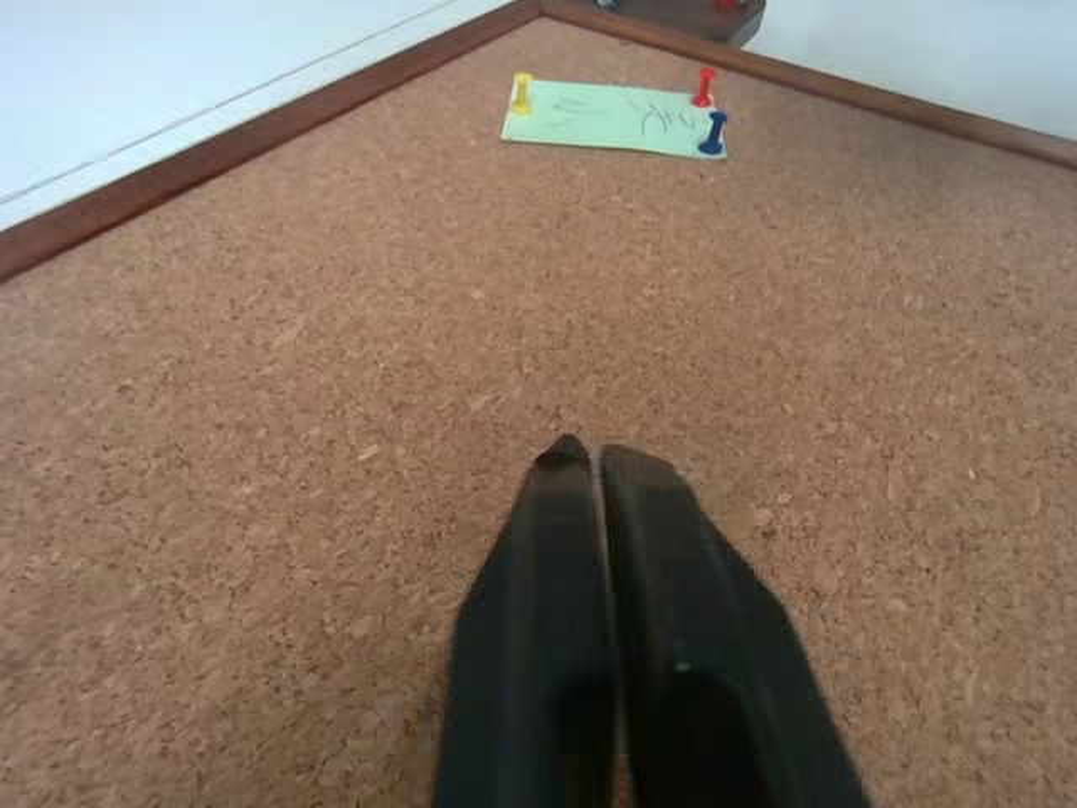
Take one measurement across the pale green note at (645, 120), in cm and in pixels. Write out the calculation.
True span ≈ 6.2 cm
Edges: (533, 110), (710, 127)
Apparent span = √((710 − 533)² + (127 − 110)²) = 178 px
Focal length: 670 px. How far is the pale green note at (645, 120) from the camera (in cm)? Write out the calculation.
Distance from the camera = focal length × true span / apparent span = 670 × 6.2 / 178 = 23.3 cm
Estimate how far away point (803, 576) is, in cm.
11.9
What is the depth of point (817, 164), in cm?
21.8
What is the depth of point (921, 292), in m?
0.18
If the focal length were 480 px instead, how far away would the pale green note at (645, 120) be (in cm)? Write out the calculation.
Distance from the camera = focal length × true span / apparent span = 480 × 6.2 / 178 = 16.7 cm
